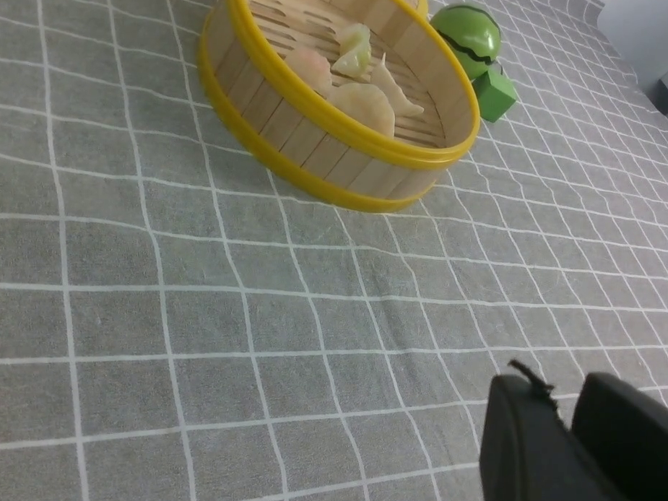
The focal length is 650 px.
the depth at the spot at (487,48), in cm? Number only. 64.2
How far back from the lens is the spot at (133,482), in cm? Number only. 28.7
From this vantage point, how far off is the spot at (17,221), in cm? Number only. 32.6
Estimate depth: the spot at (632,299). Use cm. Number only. 67.3
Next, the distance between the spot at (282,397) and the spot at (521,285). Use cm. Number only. 29.0
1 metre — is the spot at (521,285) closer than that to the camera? yes
